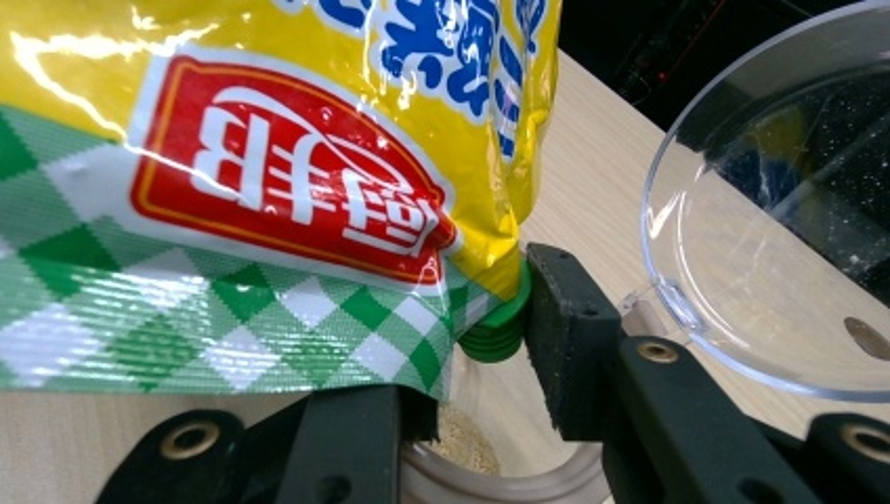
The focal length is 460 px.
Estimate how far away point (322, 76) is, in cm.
6.3
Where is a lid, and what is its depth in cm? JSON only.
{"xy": [765, 219], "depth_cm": 11.6}
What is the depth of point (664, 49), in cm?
177.8
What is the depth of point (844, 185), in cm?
10.6
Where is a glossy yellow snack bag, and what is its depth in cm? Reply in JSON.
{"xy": [269, 169], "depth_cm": 5.8}
